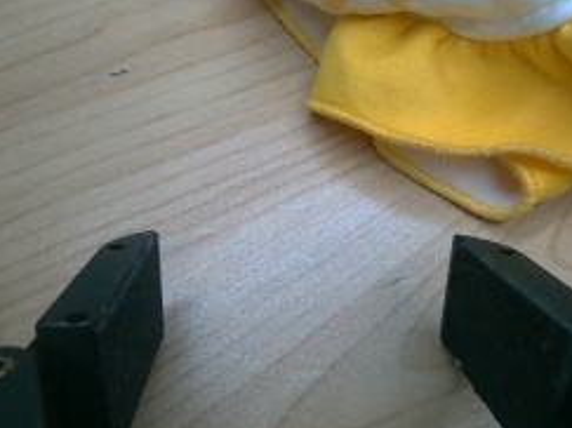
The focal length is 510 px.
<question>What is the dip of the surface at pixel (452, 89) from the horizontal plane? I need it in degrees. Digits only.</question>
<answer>22</answer>
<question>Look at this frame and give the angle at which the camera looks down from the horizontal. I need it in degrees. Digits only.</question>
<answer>57</answer>
